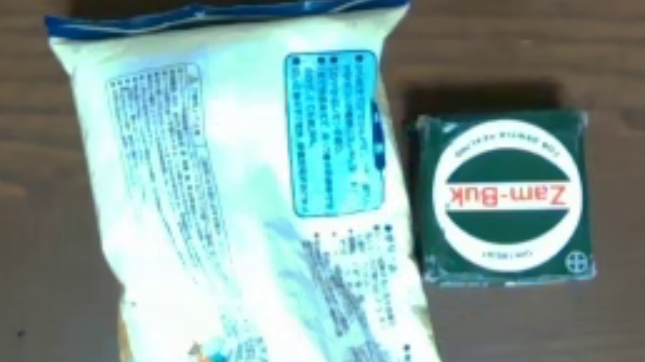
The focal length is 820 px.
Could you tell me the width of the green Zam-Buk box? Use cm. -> 6.3
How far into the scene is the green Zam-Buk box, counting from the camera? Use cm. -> 29.8
